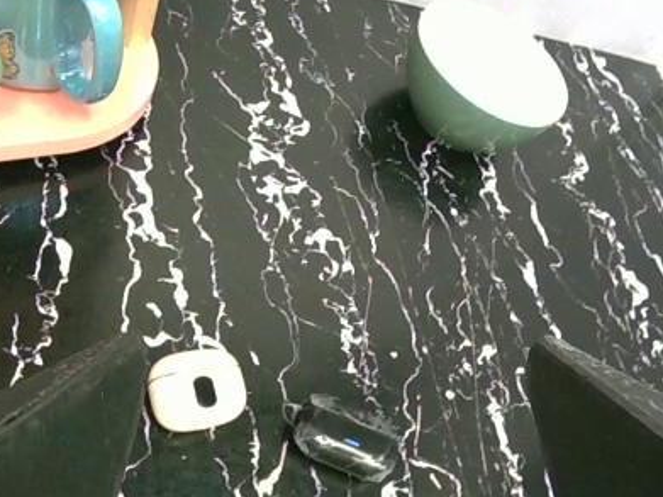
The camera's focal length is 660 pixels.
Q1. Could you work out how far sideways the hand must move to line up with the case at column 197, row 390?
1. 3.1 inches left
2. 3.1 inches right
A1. 1.

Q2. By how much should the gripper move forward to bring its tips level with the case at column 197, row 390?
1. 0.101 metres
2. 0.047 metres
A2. 1.

